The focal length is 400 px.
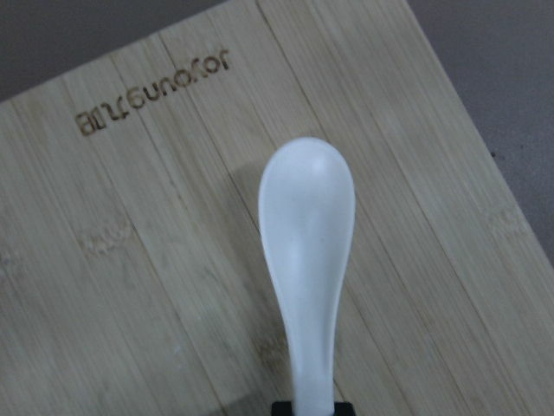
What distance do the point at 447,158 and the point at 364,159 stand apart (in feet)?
0.124

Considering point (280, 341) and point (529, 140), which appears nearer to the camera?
point (280, 341)

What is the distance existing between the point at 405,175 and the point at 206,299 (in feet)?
0.335

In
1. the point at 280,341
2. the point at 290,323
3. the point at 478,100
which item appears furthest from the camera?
the point at 478,100

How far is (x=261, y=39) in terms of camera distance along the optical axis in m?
0.181

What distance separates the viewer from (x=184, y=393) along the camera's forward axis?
0.165m

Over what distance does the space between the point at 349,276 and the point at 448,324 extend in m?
0.047

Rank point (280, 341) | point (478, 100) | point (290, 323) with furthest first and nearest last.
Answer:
1. point (478, 100)
2. point (280, 341)
3. point (290, 323)

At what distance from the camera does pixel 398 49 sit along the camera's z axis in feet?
0.604

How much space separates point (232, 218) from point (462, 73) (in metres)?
0.133

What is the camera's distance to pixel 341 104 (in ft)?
0.590

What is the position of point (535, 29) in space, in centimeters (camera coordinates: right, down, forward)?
(13.0, -9.0, 20.2)

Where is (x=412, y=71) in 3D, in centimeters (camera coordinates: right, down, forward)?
(6.2, -6.2, 18.3)

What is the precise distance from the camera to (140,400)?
0.537 feet

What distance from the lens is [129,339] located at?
0.166 metres

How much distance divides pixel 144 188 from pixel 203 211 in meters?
0.027

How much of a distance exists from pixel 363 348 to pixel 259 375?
0.045 metres

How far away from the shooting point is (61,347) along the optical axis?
0.539 ft

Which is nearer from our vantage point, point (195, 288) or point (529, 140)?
point (195, 288)

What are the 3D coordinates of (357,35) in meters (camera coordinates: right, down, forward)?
(0.037, -0.079, 0.184)

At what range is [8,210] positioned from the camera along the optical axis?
0.169 metres

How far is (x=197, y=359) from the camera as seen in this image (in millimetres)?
166

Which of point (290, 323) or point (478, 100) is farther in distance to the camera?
point (478, 100)
